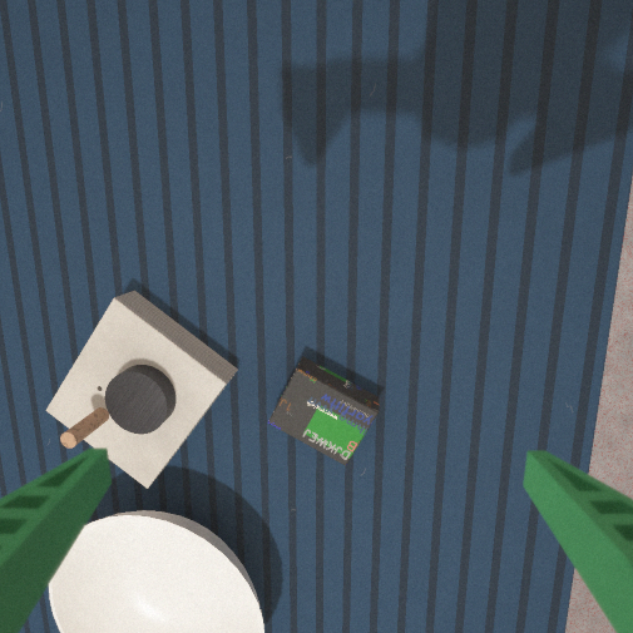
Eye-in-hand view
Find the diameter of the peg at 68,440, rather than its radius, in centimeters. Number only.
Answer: 1.2
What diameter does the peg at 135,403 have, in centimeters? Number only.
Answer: 4.8
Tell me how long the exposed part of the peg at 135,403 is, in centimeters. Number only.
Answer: 1.4
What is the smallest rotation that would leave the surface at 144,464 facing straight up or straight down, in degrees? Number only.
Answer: 0
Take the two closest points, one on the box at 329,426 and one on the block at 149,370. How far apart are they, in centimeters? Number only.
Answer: 3.9
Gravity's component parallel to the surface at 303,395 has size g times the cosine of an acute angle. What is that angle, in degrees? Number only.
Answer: 90
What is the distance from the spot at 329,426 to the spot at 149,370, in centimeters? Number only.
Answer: 13.5
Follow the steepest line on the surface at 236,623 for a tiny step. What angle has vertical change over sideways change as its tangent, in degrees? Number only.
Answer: 41
